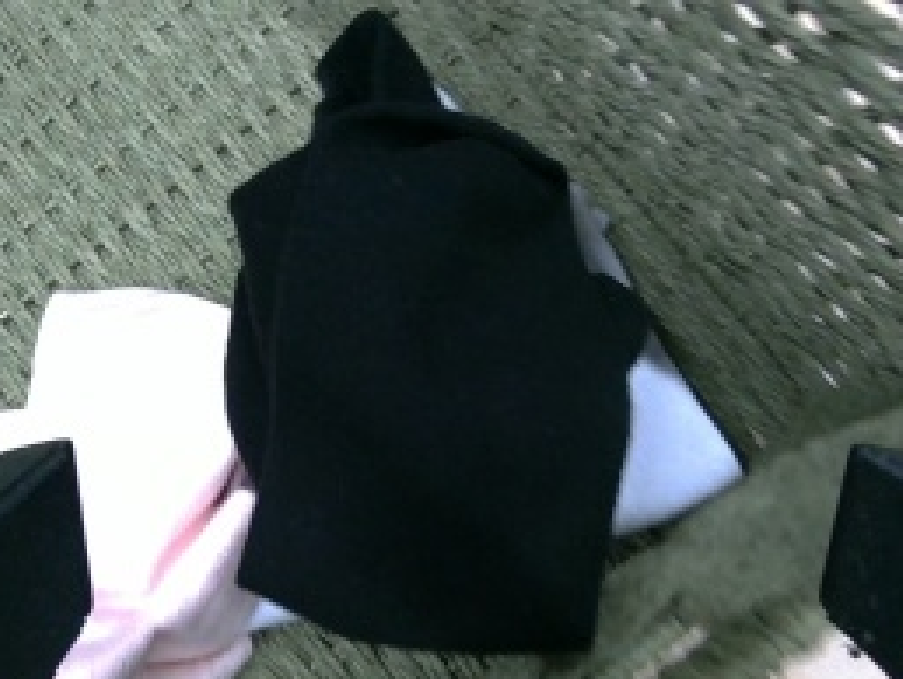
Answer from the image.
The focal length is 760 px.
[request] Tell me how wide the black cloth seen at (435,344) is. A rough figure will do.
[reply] 106 millimeters.
